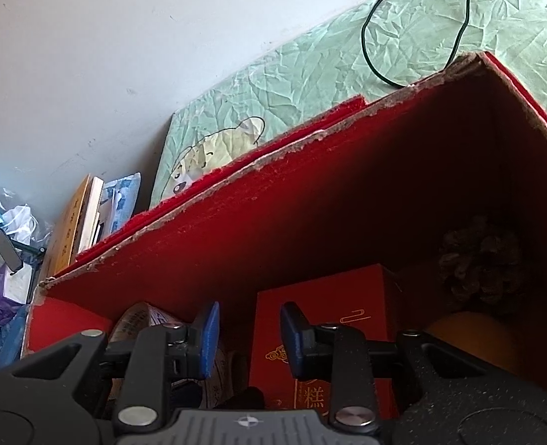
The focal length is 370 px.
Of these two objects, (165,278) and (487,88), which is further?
(165,278)

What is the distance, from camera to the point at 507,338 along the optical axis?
0.439 feet

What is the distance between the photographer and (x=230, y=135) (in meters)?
0.43

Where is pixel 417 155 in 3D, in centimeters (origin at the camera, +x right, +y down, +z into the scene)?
(6.2, -2.8, 14.9)

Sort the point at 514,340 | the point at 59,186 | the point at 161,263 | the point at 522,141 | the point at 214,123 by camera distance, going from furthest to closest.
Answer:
the point at 59,186, the point at 214,123, the point at 161,263, the point at 514,340, the point at 522,141

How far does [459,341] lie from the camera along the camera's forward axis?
14.0 centimetres

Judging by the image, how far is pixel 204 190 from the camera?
0.16 m

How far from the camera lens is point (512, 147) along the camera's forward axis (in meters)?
0.12

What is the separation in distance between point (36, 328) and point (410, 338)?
9.18 inches

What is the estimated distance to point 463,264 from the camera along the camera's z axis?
0.17 meters

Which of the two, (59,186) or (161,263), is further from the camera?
(59,186)

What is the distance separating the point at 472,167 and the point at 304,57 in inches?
13.27

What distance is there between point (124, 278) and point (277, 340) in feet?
0.33

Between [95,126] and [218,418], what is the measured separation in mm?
630

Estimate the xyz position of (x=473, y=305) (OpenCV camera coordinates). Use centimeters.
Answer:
(10.4, 4.3, 16.9)

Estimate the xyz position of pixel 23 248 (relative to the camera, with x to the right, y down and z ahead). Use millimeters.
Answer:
(-484, 52, 602)

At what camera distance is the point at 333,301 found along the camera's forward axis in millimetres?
196

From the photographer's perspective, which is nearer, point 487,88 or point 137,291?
point 487,88

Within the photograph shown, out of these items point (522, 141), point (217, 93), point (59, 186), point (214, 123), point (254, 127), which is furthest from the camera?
point (59, 186)

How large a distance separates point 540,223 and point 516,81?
0.201 ft

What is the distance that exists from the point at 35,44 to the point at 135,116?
0.21m

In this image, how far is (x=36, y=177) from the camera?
0.65 metres

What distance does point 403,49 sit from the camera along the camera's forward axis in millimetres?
339
